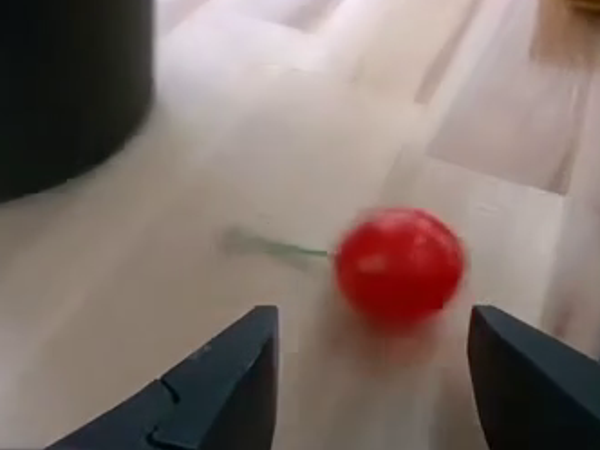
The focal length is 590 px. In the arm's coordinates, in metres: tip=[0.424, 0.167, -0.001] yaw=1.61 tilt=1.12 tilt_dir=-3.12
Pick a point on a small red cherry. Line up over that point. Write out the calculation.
Small red cherry: at (398, 266)
Going straight down, the gripper lands at: (382, 358)
Gap right in the picture ~ 0.002 m
Gap up in the picture ~ 0.008 m
Picture right, in the arm's axes = (cos(yaw), sin(yaw)) = (cos(1.61), sin(1.61)) = (-0.039, 0.999)
Picture up, in the arm's axes = (-sin(yaw), cos(yaw)) = (-0.999, -0.039)
Move = gap right * picture right + gap up * picture up = 0.002 * (-0.039, 0.999) + 0.008 * (-0.999, -0.039) = (-0.008, 0.002) m
New position = tip + move = (0.424, 0.167) + (-0.008, 0.002) = (0.416, 0.169) m
Distance to move = sqrt((-0.008)**2 + 0.002**2) = 0.008 m
Lined up to begin with (within 0.02 m)? 0.008 < 0.02, so yes
